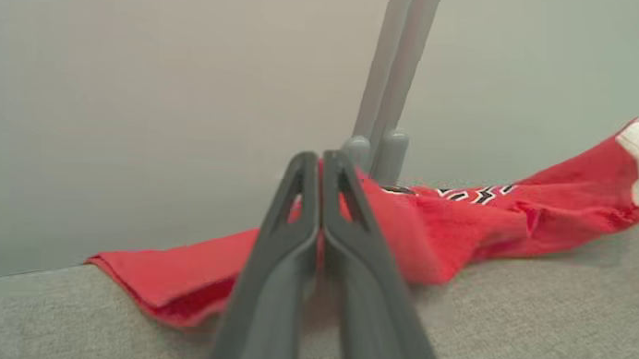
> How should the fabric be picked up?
Pinch a raised fold gently between the fingers and lift it slowly, since it is soft and floppy.
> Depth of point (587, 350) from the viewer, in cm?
21.8cm
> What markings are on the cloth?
Black and white markings
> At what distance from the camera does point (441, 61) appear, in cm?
54.8cm
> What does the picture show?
A gripper's dark grey fingers are over a long, crumpled piece of red fabric on a grey textured surface, with a pale wall and slanted grey bars behind it.
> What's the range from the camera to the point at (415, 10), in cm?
49.1cm
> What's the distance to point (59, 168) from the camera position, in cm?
44.4cm
